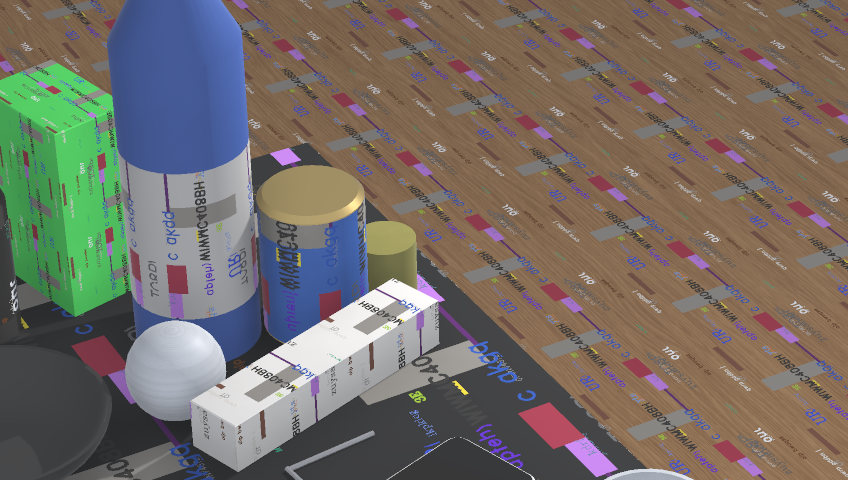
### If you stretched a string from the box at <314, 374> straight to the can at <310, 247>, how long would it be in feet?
I'd say 0.3 feet.

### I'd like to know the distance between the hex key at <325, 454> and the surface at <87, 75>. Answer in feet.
Around 5.8 feet, point to point.

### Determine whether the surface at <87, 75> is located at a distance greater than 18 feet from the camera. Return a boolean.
false

